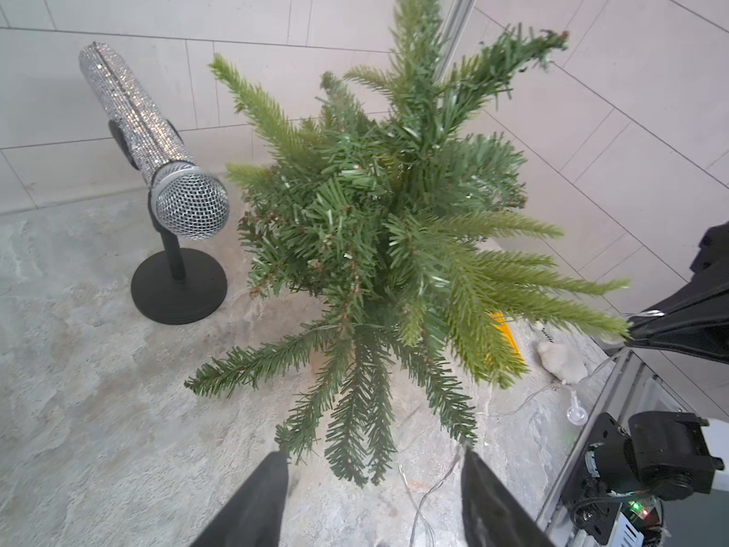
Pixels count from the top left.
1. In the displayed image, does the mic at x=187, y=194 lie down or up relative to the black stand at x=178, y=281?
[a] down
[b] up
b
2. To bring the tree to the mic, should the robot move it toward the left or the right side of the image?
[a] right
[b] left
b
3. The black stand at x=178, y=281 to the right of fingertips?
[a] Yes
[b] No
b
